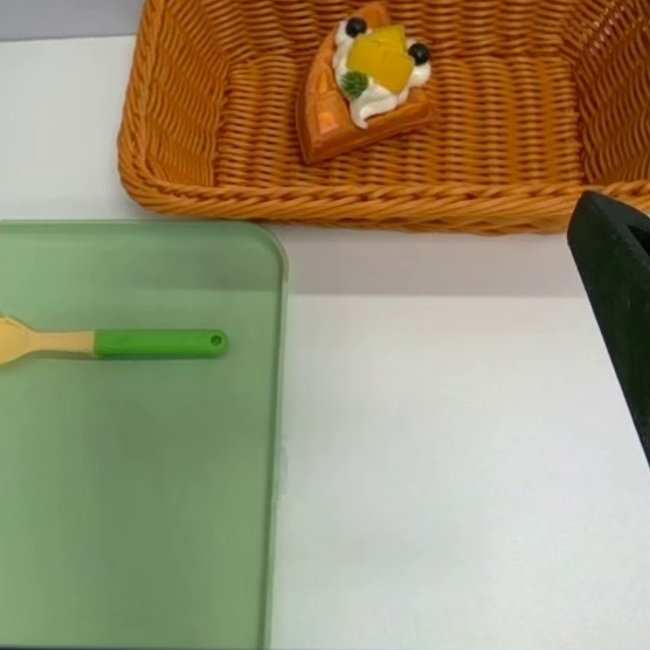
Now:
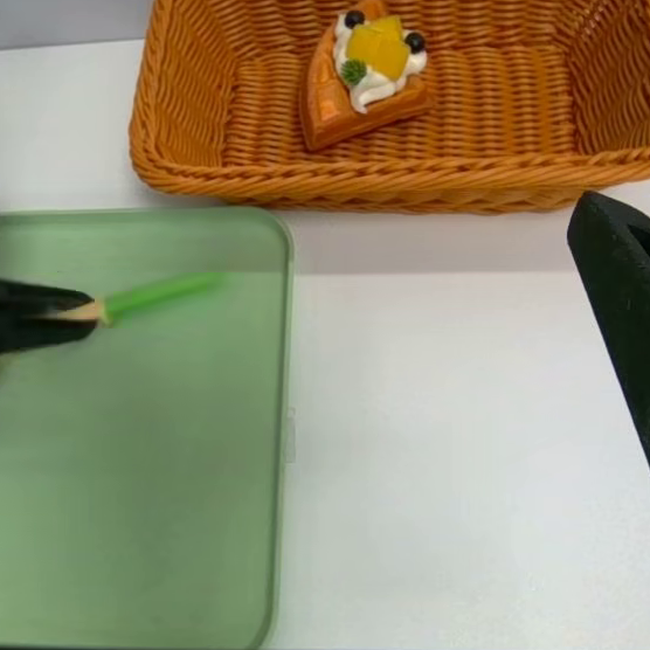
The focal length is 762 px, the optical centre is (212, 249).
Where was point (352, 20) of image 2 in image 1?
[354, 28]
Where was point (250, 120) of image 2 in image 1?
[243, 128]
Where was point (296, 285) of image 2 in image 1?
[290, 304]
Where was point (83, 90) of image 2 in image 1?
[67, 89]
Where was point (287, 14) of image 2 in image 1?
[283, 16]
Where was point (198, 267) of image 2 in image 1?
[187, 283]
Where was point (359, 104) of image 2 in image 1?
[359, 118]
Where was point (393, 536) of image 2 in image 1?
[388, 574]
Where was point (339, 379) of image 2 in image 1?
[334, 407]
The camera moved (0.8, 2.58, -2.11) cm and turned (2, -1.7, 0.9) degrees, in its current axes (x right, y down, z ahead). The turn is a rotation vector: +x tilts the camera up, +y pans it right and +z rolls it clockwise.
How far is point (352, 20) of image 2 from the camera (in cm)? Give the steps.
In image 1: (354, 28)
Lens distortion: small
Corrected for the turn = (354, 28) rotated by (-2, 1.7, -0.9) degrees = (373, 53)
Parallax in y = 53 - 20 = 33 px
Pixels from centre = 53 - 249 = -196 px
Depth = (focal length · move down - pixels from centre · move ahead) / parallax = (762 · 2.58 - (-196) · (-2.11)) / 33 = (1965.96 - 413.56) / 33 = 1552.4 / 33 = 47.0 cm
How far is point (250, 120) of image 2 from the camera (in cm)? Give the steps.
In image 1: (243, 128)
Lens distortion: small
Corrected for the turn = (243, 128) rotated by (-2, 1.7, -0.9) degrees = (264, 154)
Parallax in y = 154 - 120 = 34 px
Pixels from centre = 154 - 249 = -95 px
Depth = (focal length · move down - pixels from centre · move ahead) / parallax = (762 · 2.58 - (-95) · (-2.11)) / 34 = (1965.96 - 200.45) / 34 = 1765.51 / 34 = 51.9 cm
